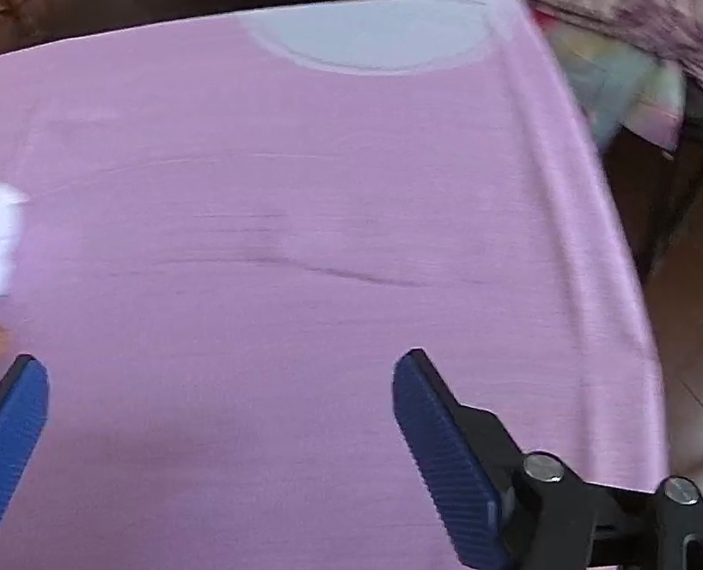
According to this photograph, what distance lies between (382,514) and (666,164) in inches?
23.16

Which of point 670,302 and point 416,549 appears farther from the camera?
point 670,302

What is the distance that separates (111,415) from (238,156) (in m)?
0.113

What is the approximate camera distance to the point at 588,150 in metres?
0.203

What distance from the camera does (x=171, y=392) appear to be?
160 mm

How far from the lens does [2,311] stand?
0.175 m

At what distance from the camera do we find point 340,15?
25.3 cm

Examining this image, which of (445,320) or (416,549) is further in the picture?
(445,320)

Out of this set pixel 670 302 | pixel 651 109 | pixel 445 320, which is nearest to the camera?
pixel 445 320

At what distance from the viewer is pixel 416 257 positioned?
181 mm

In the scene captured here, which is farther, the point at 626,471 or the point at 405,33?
the point at 405,33

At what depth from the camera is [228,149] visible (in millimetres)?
209

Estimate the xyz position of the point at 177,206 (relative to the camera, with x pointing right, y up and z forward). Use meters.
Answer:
(-0.067, 0.030, 0.196)

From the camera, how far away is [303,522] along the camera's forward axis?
0.141 metres

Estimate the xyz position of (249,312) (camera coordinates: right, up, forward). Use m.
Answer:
(-0.034, -0.009, 0.173)

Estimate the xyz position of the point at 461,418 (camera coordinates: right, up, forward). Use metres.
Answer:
(0.021, -0.024, 0.094)

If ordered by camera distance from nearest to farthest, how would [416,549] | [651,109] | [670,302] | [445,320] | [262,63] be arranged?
[416,549] → [445,320] → [262,63] → [651,109] → [670,302]

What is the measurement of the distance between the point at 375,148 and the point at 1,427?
0.549ft

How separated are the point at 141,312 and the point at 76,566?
0.091 meters

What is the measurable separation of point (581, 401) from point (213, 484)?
115mm

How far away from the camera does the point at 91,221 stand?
0.636 feet

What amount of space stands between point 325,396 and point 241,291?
1.85 inches

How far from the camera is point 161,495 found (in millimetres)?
144
